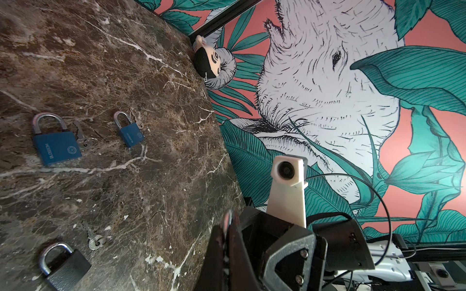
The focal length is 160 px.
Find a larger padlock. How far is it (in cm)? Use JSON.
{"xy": [57, 147], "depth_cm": 20.4}
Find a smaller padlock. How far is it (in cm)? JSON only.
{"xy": [130, 132], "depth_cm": 29.9}
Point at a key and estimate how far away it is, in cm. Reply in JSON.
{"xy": [94, 245], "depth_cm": 22.1}
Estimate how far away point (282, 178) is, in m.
0.20
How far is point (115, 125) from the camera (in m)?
0.29
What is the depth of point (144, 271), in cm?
26.8
